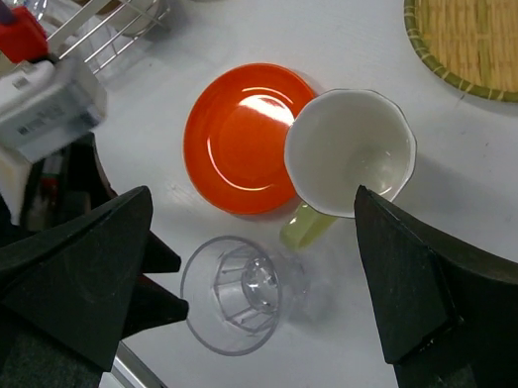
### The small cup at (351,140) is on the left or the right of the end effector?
Right.

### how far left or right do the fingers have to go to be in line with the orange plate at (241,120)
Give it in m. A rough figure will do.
0.02 meters left.

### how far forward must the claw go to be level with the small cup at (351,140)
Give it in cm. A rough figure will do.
12 centimeters.

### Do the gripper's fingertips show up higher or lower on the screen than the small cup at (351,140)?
Lower.

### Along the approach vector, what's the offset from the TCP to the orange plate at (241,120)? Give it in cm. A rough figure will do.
20 centimeters.

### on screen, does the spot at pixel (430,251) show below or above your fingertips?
Below.

